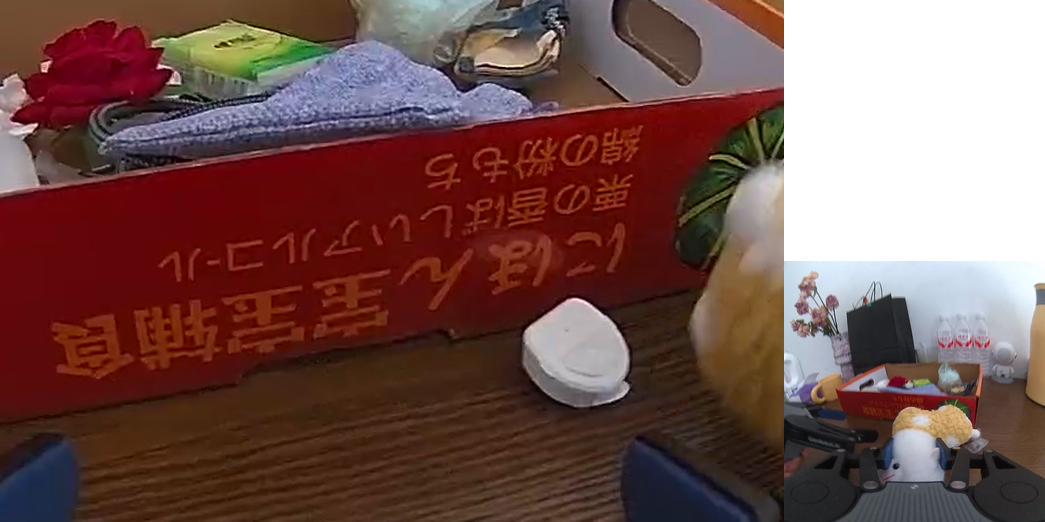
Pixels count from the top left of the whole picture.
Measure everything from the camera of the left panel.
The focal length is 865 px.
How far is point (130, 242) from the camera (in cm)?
19.0
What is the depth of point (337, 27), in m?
0.419
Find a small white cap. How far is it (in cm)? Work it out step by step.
Pixel: (576, 368)
Endpoints: (546, 313), (608, 405)
Span in pixels = √((608 − 546)² + (405 − 313)²) = 111 px
True span ≈ 3.0 cm
Depth = focal length × true span / span in pixels = 865 × 3.0 / 111 = 23.4 cm
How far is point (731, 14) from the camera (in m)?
0.287
